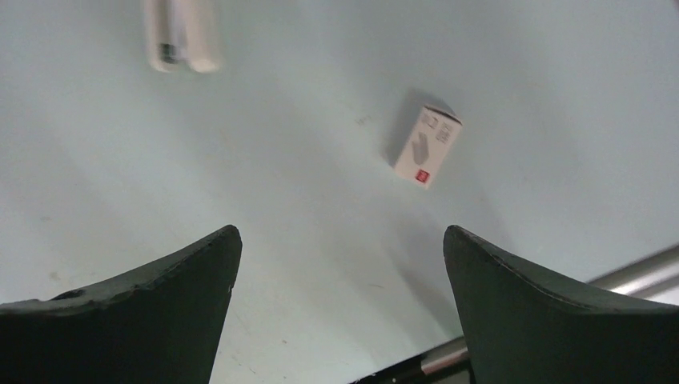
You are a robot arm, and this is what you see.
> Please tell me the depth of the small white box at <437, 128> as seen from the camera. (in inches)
9.9 inches.
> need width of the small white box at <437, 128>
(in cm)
3.0 centimeters.
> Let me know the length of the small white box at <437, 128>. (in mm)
55 millimeters.
